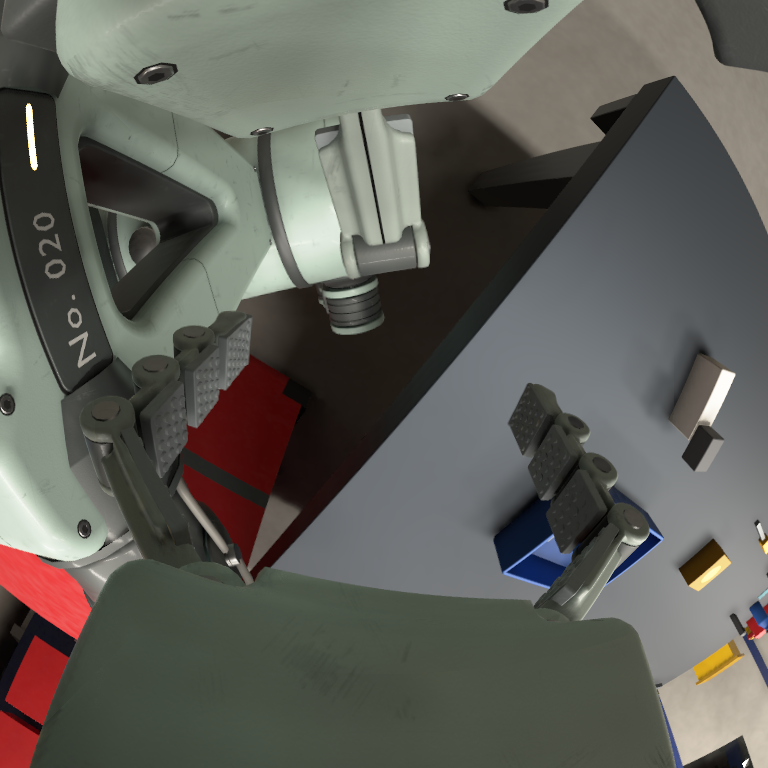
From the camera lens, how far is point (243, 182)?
343 millimetres

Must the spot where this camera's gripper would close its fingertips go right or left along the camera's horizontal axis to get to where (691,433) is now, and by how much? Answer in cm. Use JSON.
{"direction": "right", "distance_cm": 37.8}

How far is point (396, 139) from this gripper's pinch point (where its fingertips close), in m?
0.09

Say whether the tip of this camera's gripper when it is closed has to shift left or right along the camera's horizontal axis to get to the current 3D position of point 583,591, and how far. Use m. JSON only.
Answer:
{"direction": "right", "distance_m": 0.042}

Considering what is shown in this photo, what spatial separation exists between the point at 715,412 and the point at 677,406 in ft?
0.18

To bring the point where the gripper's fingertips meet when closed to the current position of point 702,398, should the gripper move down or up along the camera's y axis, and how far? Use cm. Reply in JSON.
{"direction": "down", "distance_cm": 2.3}

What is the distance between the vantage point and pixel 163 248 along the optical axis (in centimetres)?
28.9

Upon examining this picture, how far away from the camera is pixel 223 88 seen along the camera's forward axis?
0.03 metres

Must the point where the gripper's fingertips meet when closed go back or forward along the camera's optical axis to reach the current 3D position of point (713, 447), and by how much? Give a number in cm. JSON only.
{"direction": "forward", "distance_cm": 16.4}

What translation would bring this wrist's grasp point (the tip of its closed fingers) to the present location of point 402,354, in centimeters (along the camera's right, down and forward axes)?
(6.2, -9.6, 111.7)

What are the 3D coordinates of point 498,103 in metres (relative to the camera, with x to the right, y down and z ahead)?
(0.355, -0.870, 0.876)

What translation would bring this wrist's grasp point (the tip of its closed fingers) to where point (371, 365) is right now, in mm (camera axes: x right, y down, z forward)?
(-45, -59, 1135)

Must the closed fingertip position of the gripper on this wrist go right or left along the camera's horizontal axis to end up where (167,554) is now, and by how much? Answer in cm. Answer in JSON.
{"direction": "left", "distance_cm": 4.2}

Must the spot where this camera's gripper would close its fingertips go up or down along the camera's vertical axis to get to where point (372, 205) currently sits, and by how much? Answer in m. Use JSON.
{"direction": "up", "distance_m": 0.038}

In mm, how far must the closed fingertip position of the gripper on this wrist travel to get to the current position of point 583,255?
269

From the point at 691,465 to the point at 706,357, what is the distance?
0.14 metres

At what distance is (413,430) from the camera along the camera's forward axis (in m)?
0.39

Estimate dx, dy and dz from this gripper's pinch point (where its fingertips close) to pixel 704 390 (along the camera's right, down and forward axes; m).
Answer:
(0.387, 0.013, 0.180)

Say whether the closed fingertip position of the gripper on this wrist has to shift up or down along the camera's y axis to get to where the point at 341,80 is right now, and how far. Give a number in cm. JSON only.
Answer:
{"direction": "up", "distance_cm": 3.4}

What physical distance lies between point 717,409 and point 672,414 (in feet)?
0.22
